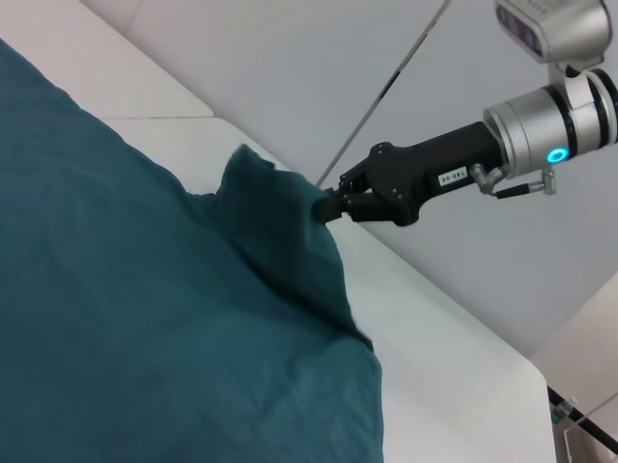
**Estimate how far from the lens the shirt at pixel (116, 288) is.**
Around 15.6 inches.

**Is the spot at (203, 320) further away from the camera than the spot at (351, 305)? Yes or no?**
No.

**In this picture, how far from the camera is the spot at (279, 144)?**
That's 33.2 inches.

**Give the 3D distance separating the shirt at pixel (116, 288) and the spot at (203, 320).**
My estimate is 2.6 inches.

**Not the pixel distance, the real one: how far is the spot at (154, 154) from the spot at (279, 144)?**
About 10.5 inches, straight-line.

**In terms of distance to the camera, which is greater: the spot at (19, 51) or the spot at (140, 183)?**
The spot at (19, 51) is farther.

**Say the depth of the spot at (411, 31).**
About 29.3 inches from the camera.

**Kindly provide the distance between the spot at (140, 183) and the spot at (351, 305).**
They're about 9.3 inches apart.

